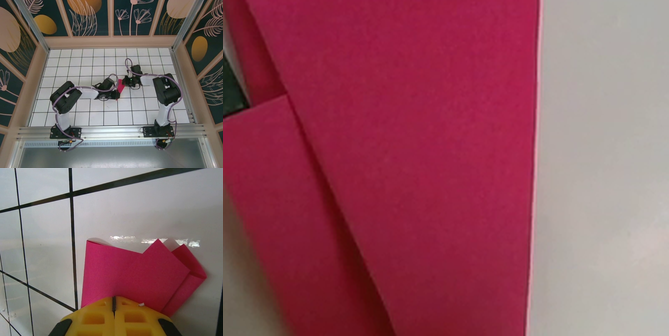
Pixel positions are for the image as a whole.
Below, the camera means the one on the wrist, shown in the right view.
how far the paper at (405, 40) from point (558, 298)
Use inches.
1.7 in.
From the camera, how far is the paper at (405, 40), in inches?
3.4 in.
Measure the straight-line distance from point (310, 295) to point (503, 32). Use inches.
1.7 in.
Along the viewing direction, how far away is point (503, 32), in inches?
3.6 in.
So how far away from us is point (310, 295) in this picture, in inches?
3.1 in.
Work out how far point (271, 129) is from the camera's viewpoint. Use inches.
3.1 in.
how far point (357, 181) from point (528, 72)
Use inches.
1.2 in.
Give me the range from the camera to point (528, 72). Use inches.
3.7 in.
